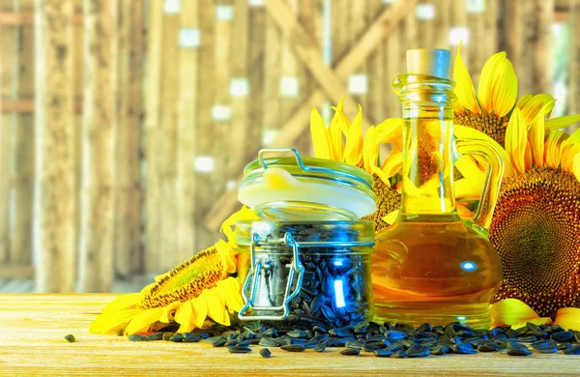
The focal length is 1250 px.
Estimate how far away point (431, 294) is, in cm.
90.9
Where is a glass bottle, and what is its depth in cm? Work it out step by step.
Location: (429, 216)
Edge pixels: (431, 49), (439, 324)
Size in pixels = sqrt((439 - 431)^2 + (324 - 49)^2) = 275 px
Physical size: about 20.0 cm
Distance = focal length * physical size / size in pixels = 1250 * 20.0 / 275 = 90.9 cm
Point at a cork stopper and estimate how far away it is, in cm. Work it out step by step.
Location: (428, 62)
Edge pixels: (407, 60), (449, 64)
Size in pixels = sqrt((449 - 407)^2 + (64 - 60)^2) = 42 px
Physical size: about 3.0 cm
Distance = focal length * physical size / size in pixels = 1250 * 3.0 / 42 = 89.3 cm
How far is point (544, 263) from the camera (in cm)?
98.1
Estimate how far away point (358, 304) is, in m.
0.887
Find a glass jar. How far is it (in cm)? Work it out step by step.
Location: (305, 242)
Edge pixels: (294, 149), (311, 325)
Size in pixels = sqrt((311 - 294)^2 + (325 - 149)^2) = 177 px
Physical size: about 12.4 cm
Distance = focal length * physical size / size in pixels = 1250 * 12.4 / 177 = 87.6 cm
